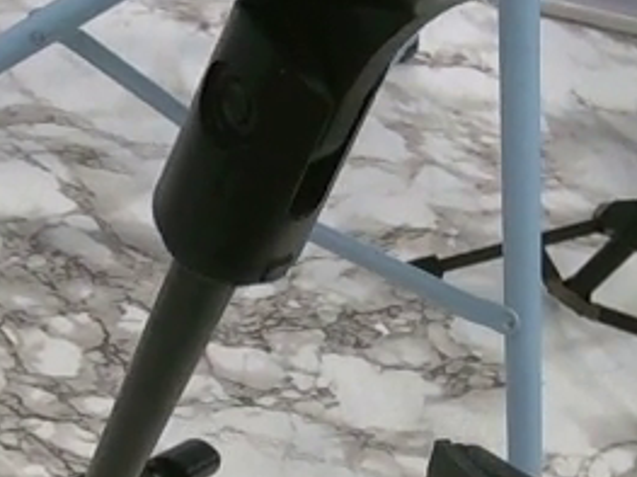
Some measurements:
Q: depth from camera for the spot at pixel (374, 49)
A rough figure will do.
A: 113 mm
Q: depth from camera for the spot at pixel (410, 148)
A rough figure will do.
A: 601 mm
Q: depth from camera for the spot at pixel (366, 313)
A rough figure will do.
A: 505 mm
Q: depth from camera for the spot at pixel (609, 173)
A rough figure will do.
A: 660 mm
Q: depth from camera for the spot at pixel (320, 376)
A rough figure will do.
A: 468 mm
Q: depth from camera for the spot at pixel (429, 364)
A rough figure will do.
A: 499 mm
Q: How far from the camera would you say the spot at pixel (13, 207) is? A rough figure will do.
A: 462 mm
